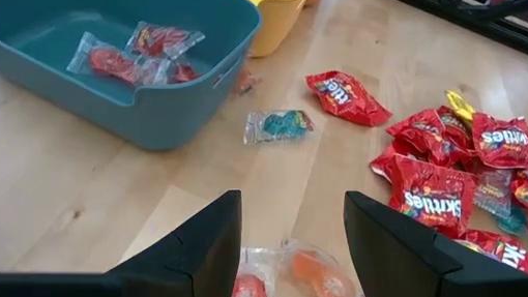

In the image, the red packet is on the right.
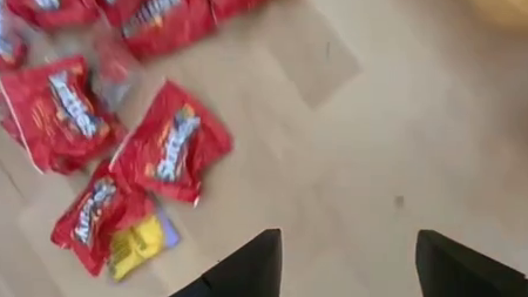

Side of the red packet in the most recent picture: left.
